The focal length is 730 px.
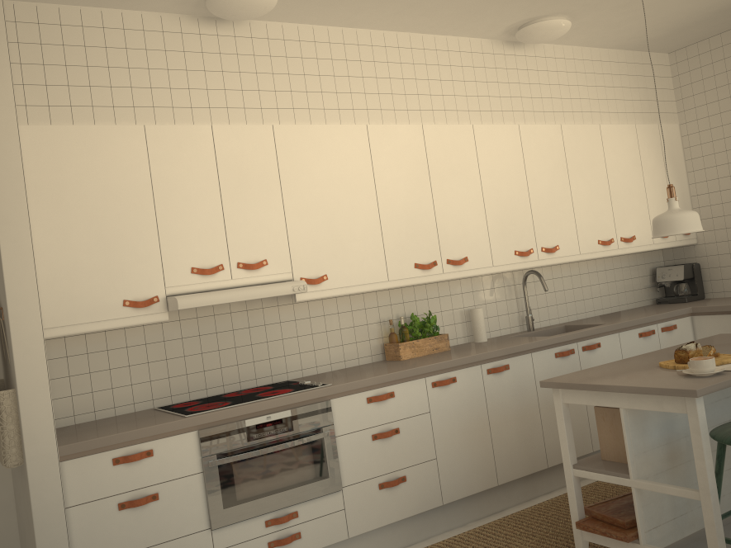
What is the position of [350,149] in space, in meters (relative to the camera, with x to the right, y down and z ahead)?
(-0.08, -0.71, 4.14)

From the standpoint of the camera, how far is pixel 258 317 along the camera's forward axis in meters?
4.12

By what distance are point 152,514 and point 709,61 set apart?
196 inches

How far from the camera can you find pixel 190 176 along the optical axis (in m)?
3.63

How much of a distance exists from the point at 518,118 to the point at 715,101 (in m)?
1.77

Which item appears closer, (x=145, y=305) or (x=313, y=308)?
(x=145, y=305)

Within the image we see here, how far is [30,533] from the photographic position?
3.02 meters

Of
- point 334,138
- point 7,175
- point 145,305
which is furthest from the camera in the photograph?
point 334,138

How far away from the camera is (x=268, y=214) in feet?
12.6

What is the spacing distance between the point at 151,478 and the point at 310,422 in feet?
2.59

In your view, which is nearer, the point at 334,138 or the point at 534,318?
the point at 334,138

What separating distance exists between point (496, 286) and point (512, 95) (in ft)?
4.26

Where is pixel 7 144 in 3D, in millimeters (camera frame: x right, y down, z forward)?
(-1452, -527, 2950)

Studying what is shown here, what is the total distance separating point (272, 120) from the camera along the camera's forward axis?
12.8 ft

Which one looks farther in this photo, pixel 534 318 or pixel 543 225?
pixel 534 318

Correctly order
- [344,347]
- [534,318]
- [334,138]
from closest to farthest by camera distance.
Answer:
1. [334,138]
2. [344,347]
3. [534,318]

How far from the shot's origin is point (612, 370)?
3396 mm

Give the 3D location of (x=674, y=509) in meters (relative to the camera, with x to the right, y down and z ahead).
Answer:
(1.32, 1.01, 3.17)

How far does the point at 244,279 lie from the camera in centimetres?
374

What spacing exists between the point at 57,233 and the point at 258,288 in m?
0.96

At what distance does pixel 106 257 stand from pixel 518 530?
8.30 feet

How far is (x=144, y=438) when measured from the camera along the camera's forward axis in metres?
3.20

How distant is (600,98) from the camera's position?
533 cm
